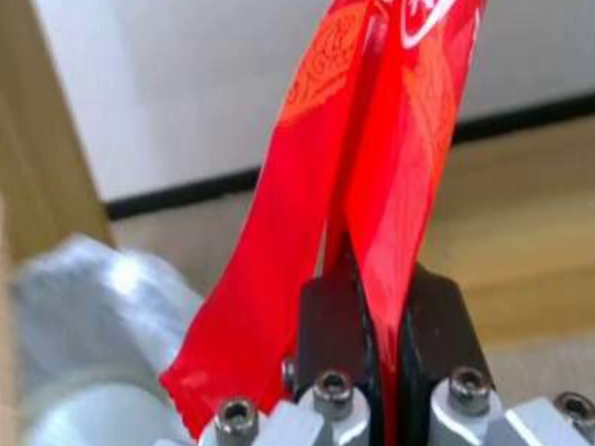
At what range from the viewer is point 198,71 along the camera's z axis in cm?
122.4

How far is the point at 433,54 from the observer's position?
0.11 metres

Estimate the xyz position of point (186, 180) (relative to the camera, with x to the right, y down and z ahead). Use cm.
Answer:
(-29.3, -8.4, 132.0)

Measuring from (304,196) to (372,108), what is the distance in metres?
0.03

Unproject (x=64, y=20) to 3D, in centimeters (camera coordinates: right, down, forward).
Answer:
(-56.1, -36.6, 122.8)

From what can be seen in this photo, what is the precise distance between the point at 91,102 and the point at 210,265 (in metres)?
0.53

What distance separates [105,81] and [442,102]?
1285 millimetres

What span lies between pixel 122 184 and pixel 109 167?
0.151 ft

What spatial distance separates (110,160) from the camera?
1334 millimetres

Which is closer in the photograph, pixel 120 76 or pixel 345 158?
pixel 345 158

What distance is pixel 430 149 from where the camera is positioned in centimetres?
11.2

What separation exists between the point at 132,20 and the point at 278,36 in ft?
1.16

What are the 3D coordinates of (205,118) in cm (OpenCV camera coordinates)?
(-23.0, -19.7, 125.9)

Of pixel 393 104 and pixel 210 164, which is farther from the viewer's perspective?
pixel 210 164

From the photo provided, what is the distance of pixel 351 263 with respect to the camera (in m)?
0.12

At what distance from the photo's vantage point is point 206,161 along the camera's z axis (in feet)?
4.25

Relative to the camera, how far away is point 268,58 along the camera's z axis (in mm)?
1191

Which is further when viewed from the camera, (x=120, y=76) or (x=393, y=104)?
(x=120, y=76)

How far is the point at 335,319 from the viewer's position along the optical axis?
4.18 inches

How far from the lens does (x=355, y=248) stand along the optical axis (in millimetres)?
119
